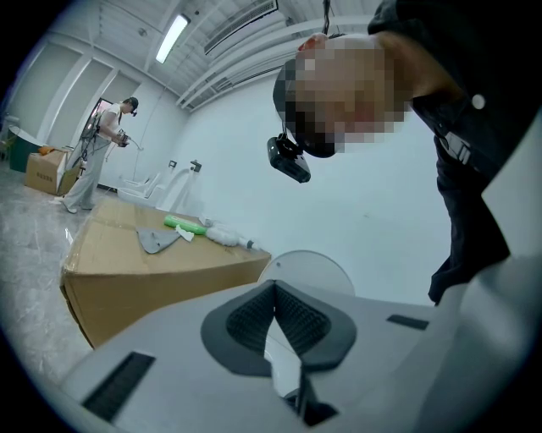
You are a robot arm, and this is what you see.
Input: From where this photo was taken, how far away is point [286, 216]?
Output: 736 millimetres
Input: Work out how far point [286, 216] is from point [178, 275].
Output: 592 millimetres
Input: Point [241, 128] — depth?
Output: 1165 millimetres
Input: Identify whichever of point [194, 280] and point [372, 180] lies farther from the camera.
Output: Point [372, 180]
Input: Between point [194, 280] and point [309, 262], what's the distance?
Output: 377 millimetres
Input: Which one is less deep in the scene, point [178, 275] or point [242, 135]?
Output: Point [178, 275]
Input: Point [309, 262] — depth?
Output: 412 millimetres
